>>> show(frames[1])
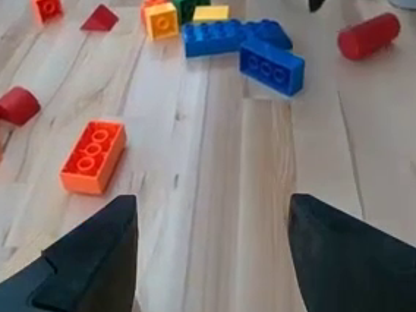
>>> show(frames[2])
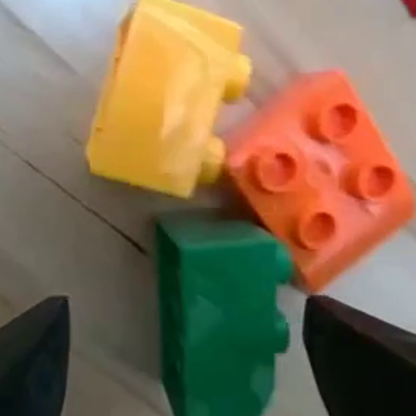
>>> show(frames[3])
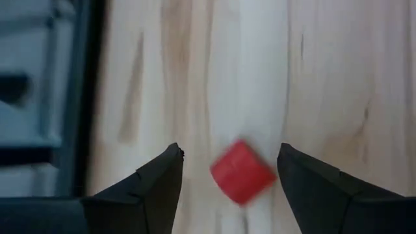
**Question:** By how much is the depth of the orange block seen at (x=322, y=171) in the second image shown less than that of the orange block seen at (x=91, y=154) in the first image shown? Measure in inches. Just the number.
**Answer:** 10.7

